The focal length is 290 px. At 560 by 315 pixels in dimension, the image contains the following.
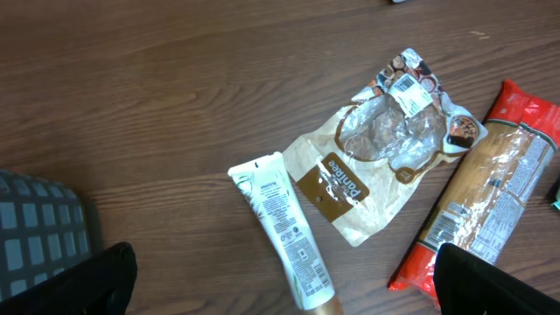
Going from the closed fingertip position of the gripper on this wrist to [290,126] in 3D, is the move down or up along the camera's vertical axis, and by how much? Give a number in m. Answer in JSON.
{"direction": "up", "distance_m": 0.078}

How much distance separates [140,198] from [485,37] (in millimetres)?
535

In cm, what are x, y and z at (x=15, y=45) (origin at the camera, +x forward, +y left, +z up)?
(44.8, 42.2, 18.0)

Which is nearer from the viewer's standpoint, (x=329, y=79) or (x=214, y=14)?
(x=329, y=79)

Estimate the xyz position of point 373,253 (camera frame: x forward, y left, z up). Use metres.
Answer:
(0.364, -0.118, -0.122)

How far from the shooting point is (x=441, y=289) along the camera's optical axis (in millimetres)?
83

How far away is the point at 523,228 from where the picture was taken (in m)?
0.356

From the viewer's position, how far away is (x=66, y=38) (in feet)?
1.456

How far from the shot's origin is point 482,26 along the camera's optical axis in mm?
400

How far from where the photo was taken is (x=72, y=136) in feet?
1.367

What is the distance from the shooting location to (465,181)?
0.345 meters

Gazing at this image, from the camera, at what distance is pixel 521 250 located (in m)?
0.352

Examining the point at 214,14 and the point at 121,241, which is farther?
the point at 214,14

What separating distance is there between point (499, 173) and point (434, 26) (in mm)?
223

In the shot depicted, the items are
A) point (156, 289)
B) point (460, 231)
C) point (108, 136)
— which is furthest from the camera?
point (108, 136)

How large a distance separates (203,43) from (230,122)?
13.2 cm

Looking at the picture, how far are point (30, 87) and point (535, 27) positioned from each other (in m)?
0.748

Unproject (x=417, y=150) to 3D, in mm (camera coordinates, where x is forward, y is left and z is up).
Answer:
(358, -172, 11)

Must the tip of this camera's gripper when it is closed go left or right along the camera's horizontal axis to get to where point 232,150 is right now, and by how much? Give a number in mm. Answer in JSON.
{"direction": "left", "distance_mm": 67}

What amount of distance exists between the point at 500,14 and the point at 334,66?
0.811 feet

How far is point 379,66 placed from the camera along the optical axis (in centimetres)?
40.1

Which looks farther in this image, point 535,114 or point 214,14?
point 214,14

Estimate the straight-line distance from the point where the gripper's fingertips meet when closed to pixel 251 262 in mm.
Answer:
298

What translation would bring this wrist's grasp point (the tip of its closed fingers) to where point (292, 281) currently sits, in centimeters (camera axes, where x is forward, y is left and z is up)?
(22.4, -1.4, -10.5)

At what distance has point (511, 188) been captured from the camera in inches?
12.82

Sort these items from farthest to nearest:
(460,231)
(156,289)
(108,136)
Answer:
(108,136)
(156,289)
(460,231)

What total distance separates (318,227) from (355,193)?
0.066 metres
